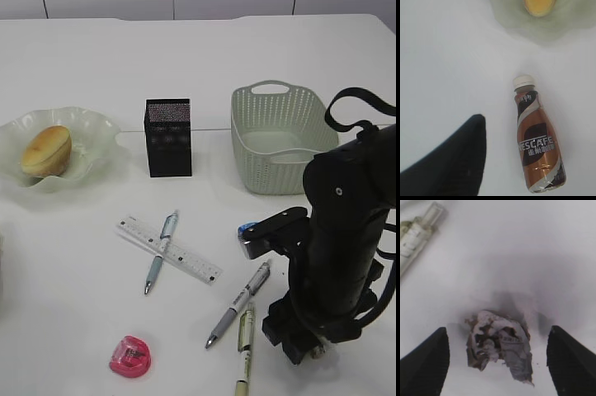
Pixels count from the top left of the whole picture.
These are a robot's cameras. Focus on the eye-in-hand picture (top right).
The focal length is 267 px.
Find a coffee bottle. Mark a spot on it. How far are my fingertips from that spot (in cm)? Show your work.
Where the fingertips would meet: at (542, 132), depth: about 12.0 cm
Coffee bottle: at (537, 145), depth: about 37.0 cm
Ahead = object depth - fingertip depth = 37.0 - 12.0 = 25.0 cm
Right of the fingertips: about -0.2 cm
Down from the fingertips: about 8.3 cm
Straight-line distance = sqrt(ahead^2 + right^2 + down^2) = sqrt(25.0^2 + (-0.2)^2 + 8.3^2) = 26.3 cm
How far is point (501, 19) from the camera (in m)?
0.410
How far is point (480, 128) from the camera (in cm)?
10.8
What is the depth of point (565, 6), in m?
0.461
